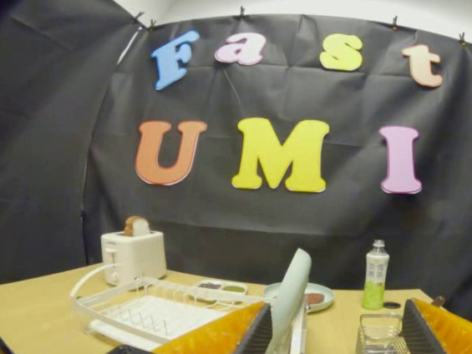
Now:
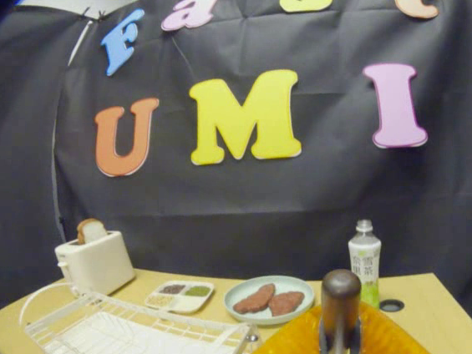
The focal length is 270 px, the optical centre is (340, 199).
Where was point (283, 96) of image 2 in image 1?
[316, 143]
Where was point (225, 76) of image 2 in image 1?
[269, 116]
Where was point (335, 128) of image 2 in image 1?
[353, 174]
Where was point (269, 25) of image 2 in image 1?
[309, 77]
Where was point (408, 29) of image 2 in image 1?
[417, 96]
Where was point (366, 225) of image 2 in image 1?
[380, 242]
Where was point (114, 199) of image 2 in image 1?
[150, 204]
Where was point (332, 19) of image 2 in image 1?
[359, 80]
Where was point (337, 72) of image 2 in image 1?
[359, 128]
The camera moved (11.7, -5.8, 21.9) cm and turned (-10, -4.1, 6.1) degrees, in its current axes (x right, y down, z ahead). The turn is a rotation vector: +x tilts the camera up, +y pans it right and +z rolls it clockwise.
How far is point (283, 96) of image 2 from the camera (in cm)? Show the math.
In image 1: (316, 143)
Lens distortion: too large to triangulate
Estimated depth ≈ 76.5 cm
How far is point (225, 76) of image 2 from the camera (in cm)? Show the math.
In image 1: (269, 116)
Lens distortion: too large to triangulate
Estimated depth ≈ 74.0 cm
